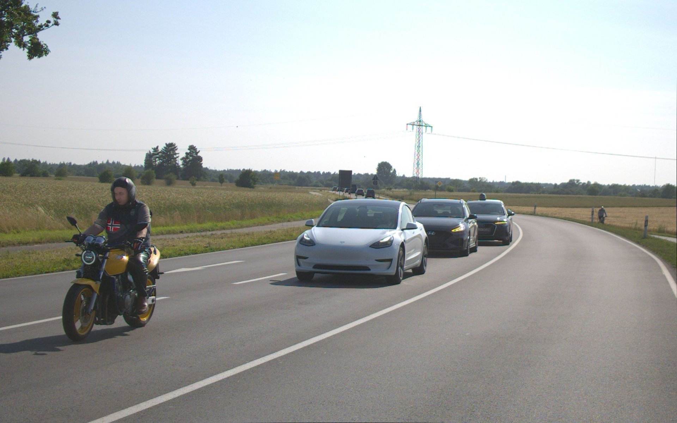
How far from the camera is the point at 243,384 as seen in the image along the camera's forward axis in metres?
9.53

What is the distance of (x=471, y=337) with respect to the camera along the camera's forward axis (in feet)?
43.5

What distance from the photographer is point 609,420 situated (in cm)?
856

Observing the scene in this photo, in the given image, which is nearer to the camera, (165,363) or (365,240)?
(165,363)

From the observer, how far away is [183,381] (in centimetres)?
961

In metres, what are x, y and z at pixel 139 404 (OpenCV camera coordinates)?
(-1.40, 1.39, 8.59)

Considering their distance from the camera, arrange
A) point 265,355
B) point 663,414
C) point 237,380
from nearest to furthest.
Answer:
point 663,414 < point 237,380 < point 265,355

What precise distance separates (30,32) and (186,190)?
2928 centimetres

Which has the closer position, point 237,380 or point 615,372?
point 237,380

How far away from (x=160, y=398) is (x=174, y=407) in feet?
1.54

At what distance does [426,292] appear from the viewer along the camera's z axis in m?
18.9

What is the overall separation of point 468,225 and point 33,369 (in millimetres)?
21707

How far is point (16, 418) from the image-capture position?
793 centimetres

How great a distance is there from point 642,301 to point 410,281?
13.4 feet

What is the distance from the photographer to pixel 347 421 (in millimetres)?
8256

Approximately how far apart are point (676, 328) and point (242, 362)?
6.43m

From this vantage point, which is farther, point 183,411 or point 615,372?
point 615,372

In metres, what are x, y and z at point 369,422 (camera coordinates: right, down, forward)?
(0.22, 1.43, 8.07)

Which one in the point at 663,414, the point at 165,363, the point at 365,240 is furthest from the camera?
the point at 365,240

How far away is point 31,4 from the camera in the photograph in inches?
1436

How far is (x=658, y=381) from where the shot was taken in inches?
408

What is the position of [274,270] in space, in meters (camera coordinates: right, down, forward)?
(-1.19, 1.22, 23.39)

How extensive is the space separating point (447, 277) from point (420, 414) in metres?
14.1
